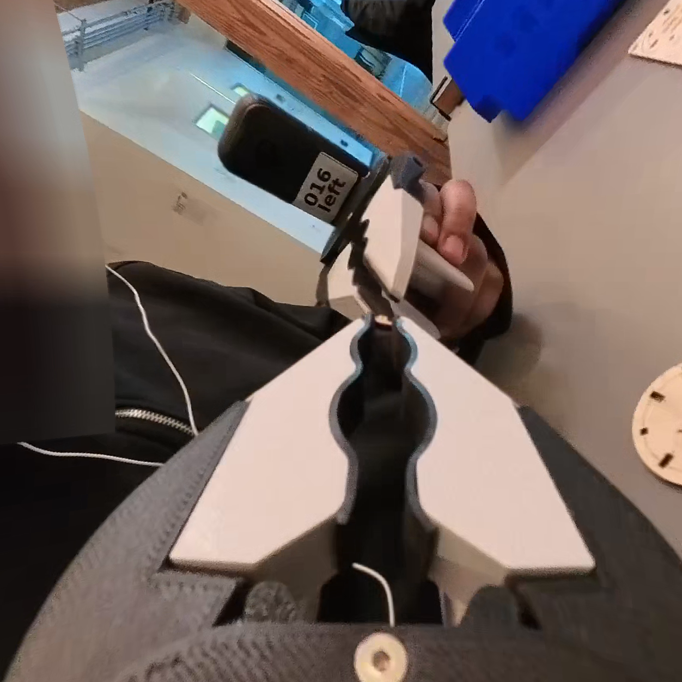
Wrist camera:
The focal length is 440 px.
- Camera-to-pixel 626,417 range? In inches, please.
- Around 7.2 in
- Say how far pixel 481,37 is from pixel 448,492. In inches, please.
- Around 17.8 in
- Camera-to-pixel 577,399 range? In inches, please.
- Around 8.3 in
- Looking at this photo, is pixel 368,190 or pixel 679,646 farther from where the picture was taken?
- Pixel 368,190
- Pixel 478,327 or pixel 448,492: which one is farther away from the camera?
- Pixel 478,327
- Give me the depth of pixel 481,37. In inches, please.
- Around 15.5 in
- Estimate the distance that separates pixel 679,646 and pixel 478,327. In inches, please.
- Around 10.4 in
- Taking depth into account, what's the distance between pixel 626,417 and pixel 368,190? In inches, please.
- Around 6.9 in
